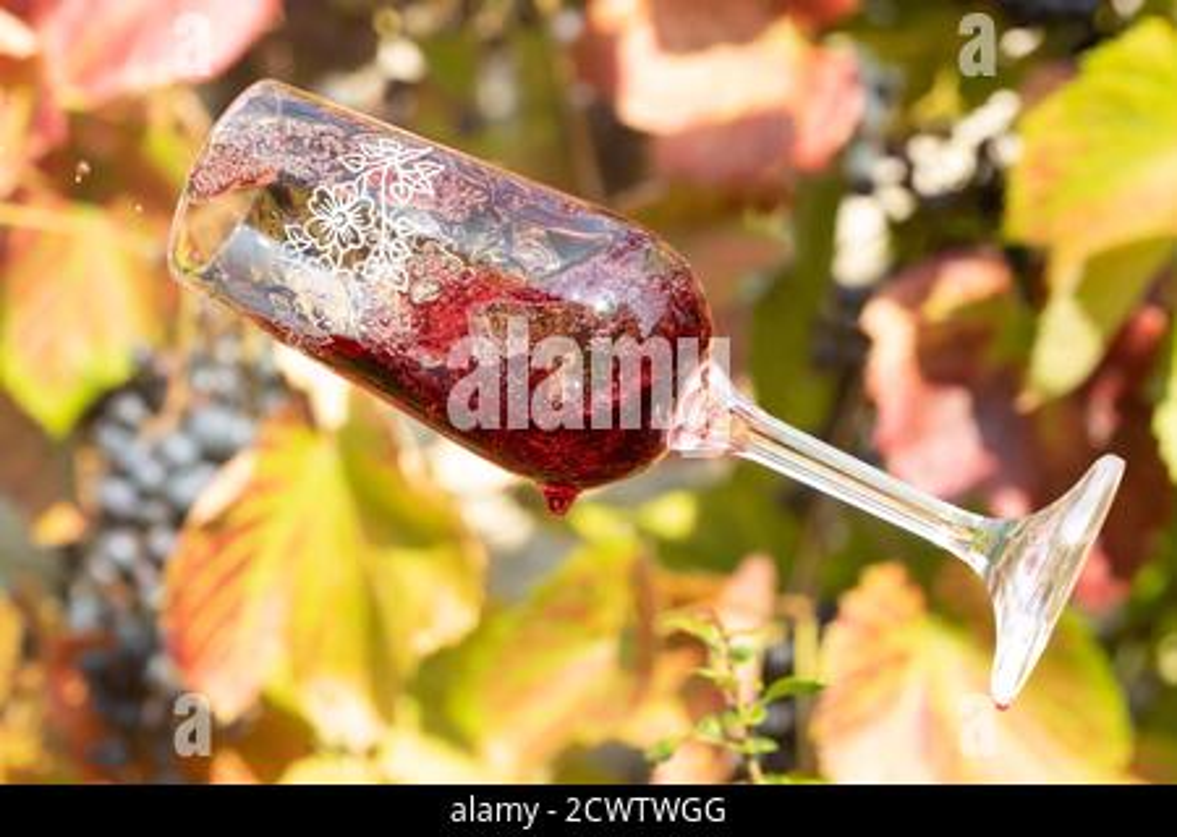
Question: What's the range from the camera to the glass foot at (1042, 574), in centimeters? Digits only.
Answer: 75.6

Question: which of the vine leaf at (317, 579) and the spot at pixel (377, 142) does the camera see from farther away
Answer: vine leaf at (317, 579)

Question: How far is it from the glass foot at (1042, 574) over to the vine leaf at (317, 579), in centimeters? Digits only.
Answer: 25.1

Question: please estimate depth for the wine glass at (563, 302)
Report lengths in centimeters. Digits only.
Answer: 72.0

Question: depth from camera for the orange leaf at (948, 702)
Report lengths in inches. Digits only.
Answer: 37.0

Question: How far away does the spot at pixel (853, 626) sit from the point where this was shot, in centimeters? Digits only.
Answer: 93.6

